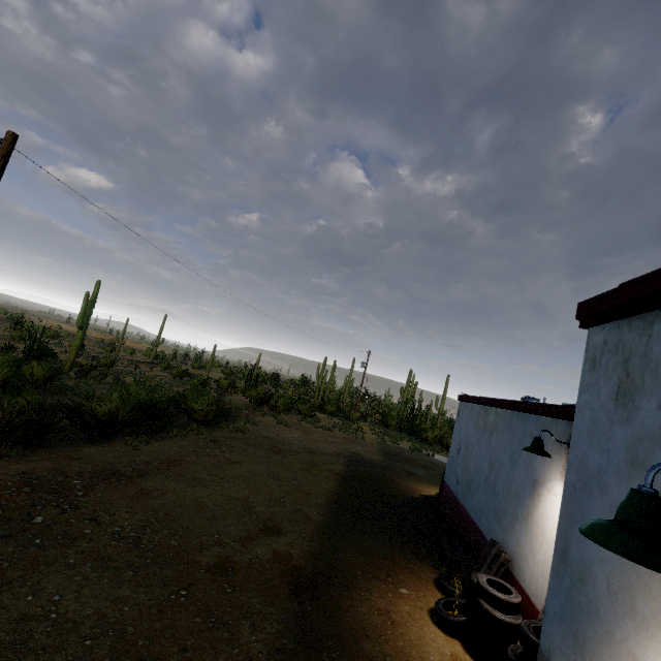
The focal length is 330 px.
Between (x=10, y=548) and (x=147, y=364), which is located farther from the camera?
(x=147, y=364)

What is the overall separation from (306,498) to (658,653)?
9176 mm

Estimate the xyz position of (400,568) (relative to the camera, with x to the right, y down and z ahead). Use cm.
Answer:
(155, 528, 733)

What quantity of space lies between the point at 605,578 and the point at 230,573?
5.58 meters

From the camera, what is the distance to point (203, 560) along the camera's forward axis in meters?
5.89

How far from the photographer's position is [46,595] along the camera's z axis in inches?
172

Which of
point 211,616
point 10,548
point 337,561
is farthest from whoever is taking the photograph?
point 337,561

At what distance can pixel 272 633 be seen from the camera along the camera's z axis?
184 inches

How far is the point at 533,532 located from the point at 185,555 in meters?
6.42

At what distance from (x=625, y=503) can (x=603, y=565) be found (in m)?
1.29

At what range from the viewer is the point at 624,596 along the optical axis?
2.15 m

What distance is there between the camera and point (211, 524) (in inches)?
283

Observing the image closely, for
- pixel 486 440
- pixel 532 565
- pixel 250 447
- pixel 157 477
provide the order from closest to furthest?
pixel 532 565 < pixel 157 477 < pixel 486 440 < pixel 250 447

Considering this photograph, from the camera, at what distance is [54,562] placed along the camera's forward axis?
4.97m

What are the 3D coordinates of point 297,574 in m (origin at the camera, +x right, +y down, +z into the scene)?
(-0.61, 4.57, 6.18)

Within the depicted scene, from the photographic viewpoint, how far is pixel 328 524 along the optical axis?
28.1 ft

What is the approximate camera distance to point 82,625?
160 inches

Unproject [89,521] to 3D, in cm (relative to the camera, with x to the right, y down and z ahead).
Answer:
(-460, 363, 630)

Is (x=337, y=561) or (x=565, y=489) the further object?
(x=337, y=561)

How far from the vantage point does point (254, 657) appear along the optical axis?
424 centimetres

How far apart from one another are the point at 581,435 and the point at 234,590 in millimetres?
5575

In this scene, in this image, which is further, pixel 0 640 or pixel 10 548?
pixel 10 548

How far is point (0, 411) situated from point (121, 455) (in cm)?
317
